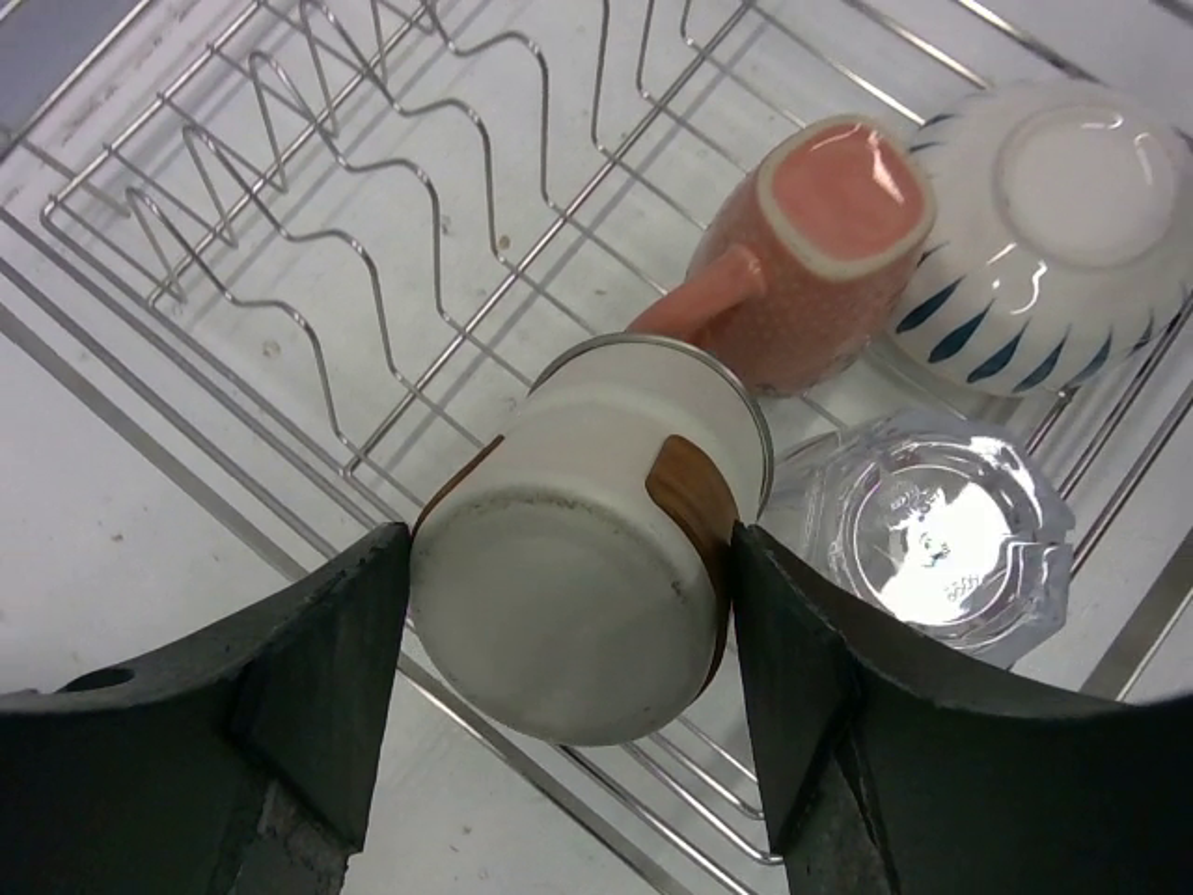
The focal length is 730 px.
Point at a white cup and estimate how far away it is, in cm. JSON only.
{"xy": [569, 601], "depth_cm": 13.8}
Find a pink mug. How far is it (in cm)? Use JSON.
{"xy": [806, 260], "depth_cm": 18.4}
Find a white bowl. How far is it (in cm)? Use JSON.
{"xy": [1054, 269], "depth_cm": 21.9}
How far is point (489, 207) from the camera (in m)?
0.310
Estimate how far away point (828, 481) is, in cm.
17.8
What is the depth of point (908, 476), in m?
0.174
